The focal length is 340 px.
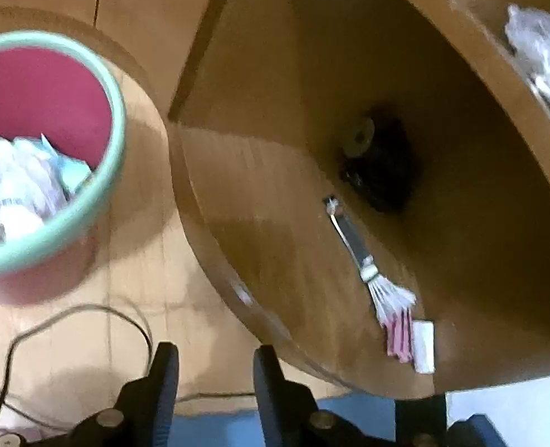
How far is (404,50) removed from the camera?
35.7 cm

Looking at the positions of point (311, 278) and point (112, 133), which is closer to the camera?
point (112, 133)

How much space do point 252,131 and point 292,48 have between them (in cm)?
14.7

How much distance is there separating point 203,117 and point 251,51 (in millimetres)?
120

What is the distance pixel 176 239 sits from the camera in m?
0.483

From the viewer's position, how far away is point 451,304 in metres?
0.471

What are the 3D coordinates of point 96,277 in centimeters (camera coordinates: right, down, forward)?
(-23.6, 6.9, 40.3)

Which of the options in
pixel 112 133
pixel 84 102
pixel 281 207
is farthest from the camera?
pixel 281 207

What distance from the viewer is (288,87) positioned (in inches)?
15.69

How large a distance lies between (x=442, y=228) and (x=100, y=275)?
0.521 m

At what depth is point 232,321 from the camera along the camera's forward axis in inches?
18.28

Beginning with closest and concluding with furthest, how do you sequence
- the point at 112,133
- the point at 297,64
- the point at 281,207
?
1. the point at 112,133
2. the point at 297,64
3. the point at 281,207

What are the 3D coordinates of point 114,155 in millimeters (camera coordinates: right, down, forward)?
(-112, -51, 220)

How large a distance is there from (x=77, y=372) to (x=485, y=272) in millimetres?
580

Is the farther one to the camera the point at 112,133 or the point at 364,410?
the point at 364,410

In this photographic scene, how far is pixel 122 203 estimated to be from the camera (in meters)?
0.467

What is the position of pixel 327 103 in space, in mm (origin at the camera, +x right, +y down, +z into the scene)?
(74, -160, 435)

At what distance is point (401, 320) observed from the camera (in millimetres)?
442

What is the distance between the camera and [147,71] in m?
0.462

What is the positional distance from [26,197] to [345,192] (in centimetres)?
42.9

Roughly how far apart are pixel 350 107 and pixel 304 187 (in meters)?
0.133

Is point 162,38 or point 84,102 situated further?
point 162,38

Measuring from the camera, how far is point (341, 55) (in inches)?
14.17
